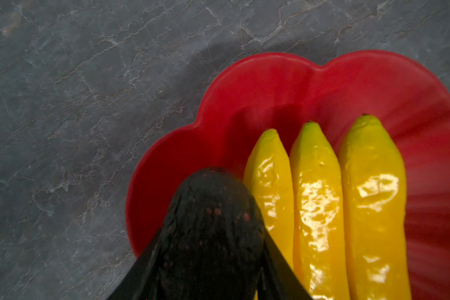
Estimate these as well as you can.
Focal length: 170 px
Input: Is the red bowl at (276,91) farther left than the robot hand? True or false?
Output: false
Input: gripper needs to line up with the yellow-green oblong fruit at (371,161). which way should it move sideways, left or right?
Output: right
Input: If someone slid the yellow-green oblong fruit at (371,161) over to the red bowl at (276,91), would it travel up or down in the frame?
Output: up
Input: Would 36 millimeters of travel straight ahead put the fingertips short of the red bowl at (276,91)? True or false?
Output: true
